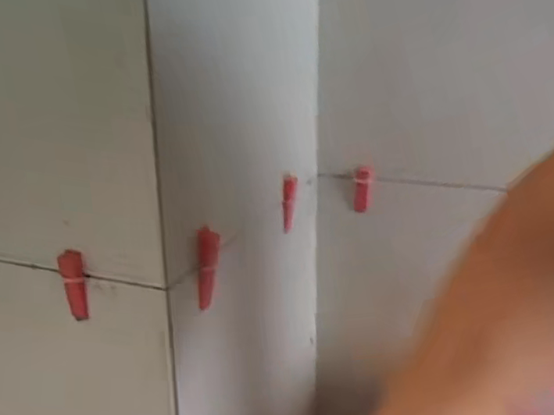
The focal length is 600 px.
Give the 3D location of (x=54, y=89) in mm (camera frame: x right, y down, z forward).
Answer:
(-213, -113, 570)

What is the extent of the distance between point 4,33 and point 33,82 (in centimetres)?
5.6

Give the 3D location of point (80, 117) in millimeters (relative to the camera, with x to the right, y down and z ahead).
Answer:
(-198, -91, 599)

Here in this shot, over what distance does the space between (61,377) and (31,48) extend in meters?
0.42

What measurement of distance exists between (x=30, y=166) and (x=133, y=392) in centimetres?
32.4

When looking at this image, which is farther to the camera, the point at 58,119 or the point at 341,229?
the point at 341,229

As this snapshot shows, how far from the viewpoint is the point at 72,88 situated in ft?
1.88

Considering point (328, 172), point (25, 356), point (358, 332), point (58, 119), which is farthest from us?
point (358, 332)

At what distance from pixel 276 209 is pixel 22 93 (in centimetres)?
38.1

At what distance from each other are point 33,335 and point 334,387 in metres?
0.55

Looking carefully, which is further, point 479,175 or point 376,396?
point 376,396

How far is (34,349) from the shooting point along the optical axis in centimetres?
73.7

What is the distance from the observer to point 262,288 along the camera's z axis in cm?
92.2

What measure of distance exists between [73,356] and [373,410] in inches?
23.07

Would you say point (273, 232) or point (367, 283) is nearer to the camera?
point (273, 232)

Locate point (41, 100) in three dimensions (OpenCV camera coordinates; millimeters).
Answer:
(-228, -104, 577)

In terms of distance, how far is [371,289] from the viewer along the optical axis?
99.2cm

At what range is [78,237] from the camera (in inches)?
26.38

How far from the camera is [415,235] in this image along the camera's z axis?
3.099 feet

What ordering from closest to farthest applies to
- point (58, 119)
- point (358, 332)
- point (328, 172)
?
point (58, 119), point (328, 172), point (358, 332)

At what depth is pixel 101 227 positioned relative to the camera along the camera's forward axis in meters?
0.67

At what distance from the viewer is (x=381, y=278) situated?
38.82 inches

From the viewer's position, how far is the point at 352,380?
105.9cm
